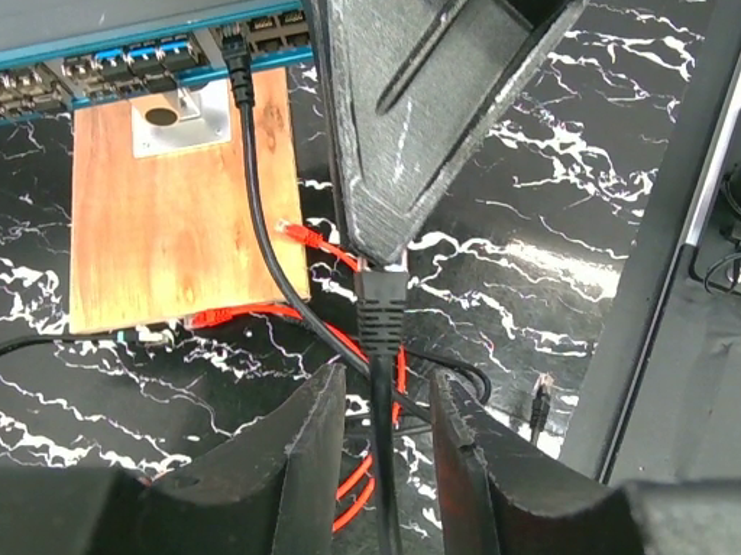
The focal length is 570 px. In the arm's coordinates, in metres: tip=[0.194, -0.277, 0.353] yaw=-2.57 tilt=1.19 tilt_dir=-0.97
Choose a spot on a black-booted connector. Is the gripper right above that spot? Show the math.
Black-booted connector: at (381, 289)
Going straight down, the gripper lands at: (387, 383)
Error right in the picture ≈ -0.001 m
Error up in the picture ≈ 0.021 m
Picture right, in the arm's axes = (cos(yaw), sin(yaw)) = (cos(-2.57), sin(-2.57)) = (-0.841, -0.541)
Picture up, in the arm's axes = (-sin(yaw), cos(yaw)) = (0.541, -0.841)
Move = error right × picture right + error up × picture up = -0.001 × (-0.841, -0.541) + 0.021 × (0.541, -0.841) = (0.012, -0.017) m
New position = tip + move = (0.194, -0.277) + (0.012, -0.017) = (0.206, -0.294) m
Distance to move = √(0.012² + (-0.017)²) = 0.021 m
Lined up (within 0.02 m)? 0.021 ≥ 0.02, so no
